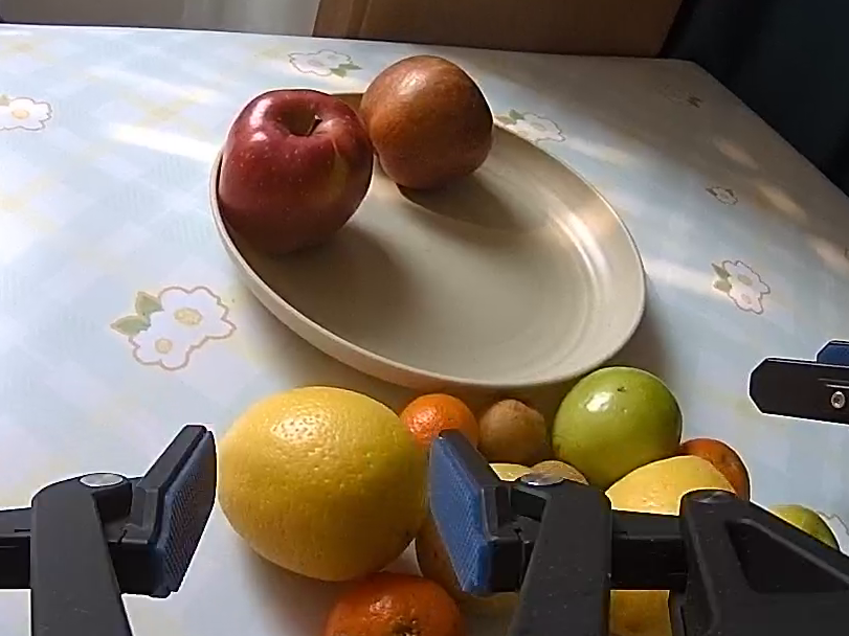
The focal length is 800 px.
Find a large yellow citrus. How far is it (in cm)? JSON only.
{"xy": [324, 481], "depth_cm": 21.6}
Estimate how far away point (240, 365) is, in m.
0.31
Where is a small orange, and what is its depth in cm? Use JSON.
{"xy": [394, 617], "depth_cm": 20.4}
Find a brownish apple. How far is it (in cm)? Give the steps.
Location: (428, 123)
Endpoints: (404, 58), (452, 184)
Apparent size = sqrt((452 - 404)^2 + (184 - 58)^2) = 135 px
Physical size ≈ 6.5 cm
Depth = focal length * physical size / apparent size = 800 * 6.5 / 135 = 38.5 cm
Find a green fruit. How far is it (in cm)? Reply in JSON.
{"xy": [617, 424], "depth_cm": 26.5}
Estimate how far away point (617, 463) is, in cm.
26.4
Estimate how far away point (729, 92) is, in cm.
68.3
